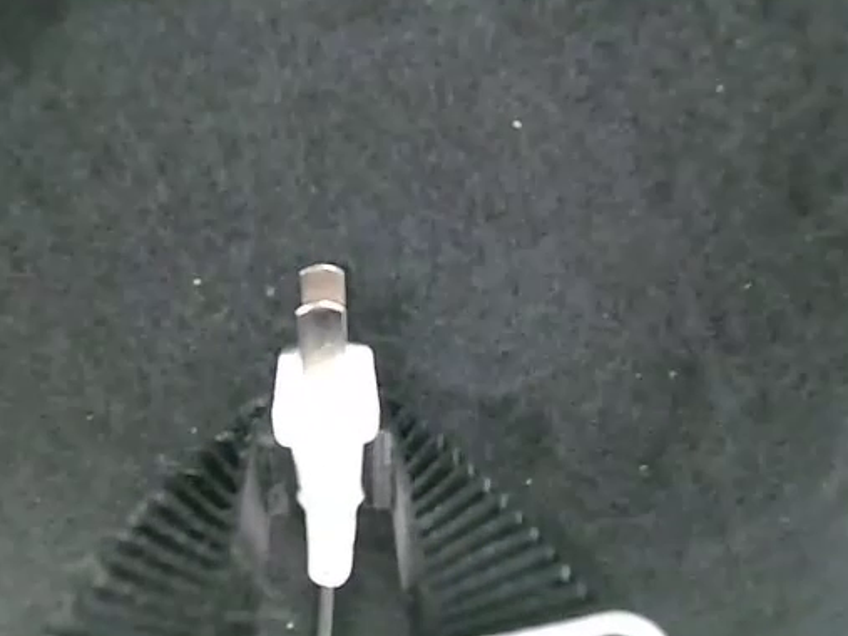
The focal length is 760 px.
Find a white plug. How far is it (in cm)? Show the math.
Location: (342, 372)
Edges: (325, 265), (325, 586)
Size in the image = 586 - 265 = 321 px
Real size ≈ 4.9 cm
Depth = focal length × real size / size in the image = 760 × 4.9 / 321 = 11.6 cm
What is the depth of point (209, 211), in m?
0.105
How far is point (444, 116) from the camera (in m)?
0.102
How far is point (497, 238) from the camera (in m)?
0.109
